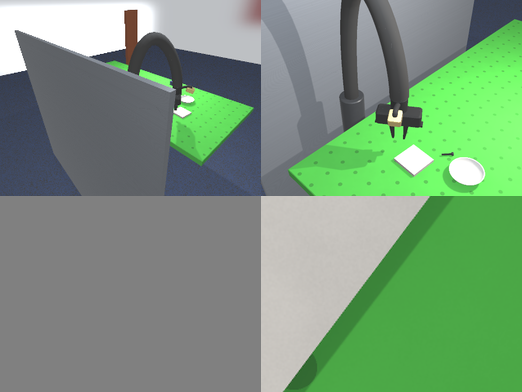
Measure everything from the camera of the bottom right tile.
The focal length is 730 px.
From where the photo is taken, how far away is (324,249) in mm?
162

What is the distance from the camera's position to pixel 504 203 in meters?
0.167

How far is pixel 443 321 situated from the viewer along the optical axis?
174 mm

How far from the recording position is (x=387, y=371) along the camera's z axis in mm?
178

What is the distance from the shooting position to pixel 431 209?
0.551ft

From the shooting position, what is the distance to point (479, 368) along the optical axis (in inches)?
6.96

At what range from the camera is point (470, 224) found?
0.553 ft

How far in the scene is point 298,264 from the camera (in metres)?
0.163
